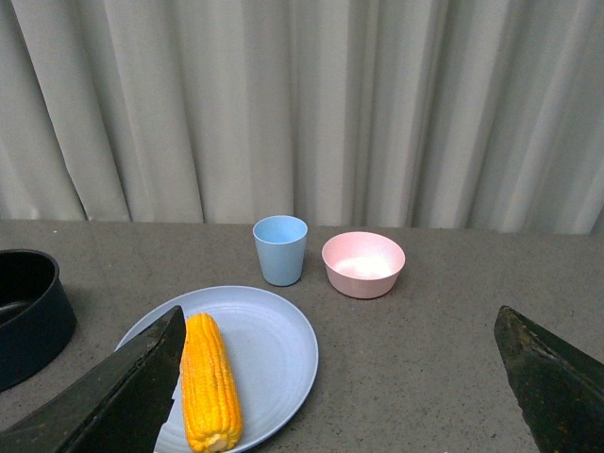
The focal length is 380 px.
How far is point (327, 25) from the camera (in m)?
0.547
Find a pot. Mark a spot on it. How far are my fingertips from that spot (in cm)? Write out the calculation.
Where the fingertips would meet: pixel (332, 315), depth ~ 10.0 cm
Pot: pixel (37, 330), depth ~ 40.7 cm
Forward = object depth - fingertip depth = 40.7 - 10.0 = 30.7 cm
Right of the fingertips ~ -29.8 cm
Down from the fingertips ~ 8.6 cm
Straight-line distance = sqrt(forward**2 + right**2 + down**2) = sqrt(30.7**2 + (-29.8)**2 + 8.6**2) = 43.6 cm
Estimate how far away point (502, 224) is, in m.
0.699
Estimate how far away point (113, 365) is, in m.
0.075
